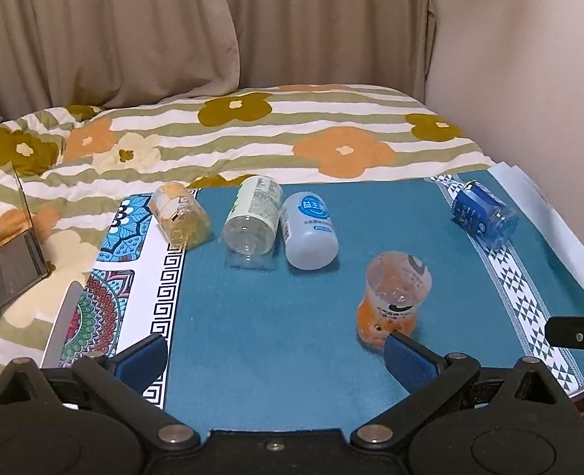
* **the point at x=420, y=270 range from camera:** 11.1 in
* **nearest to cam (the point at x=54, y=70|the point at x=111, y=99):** the point at x=54, y=70
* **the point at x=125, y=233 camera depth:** 17.5 in
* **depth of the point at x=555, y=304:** 13.5 in
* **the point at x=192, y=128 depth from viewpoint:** 42.5 in
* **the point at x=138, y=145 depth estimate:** 40.8 in
